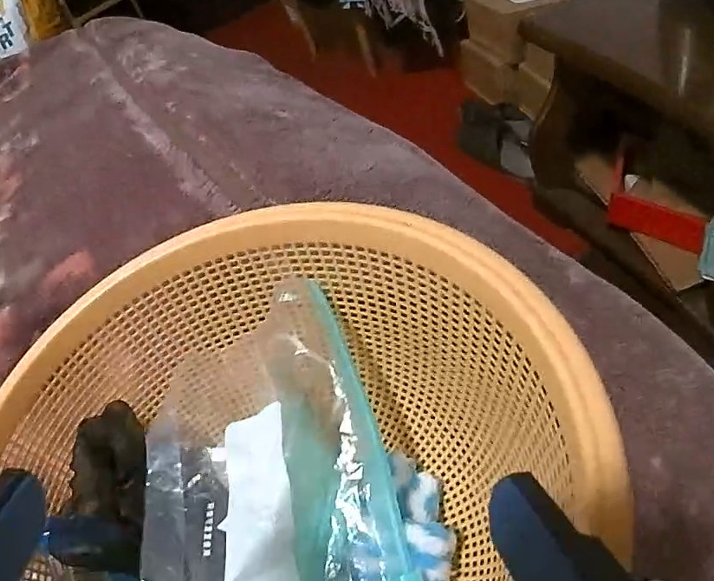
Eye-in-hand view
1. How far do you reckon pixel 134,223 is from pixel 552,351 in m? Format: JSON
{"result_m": 0.382}
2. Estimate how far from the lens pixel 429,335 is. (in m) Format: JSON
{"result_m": 0.222}
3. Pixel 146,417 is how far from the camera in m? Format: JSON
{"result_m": 0.256}
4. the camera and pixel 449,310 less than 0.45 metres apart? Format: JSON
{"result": true}
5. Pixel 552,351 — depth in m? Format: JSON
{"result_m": 0.153}
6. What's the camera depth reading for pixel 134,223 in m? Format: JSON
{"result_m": 0.432}
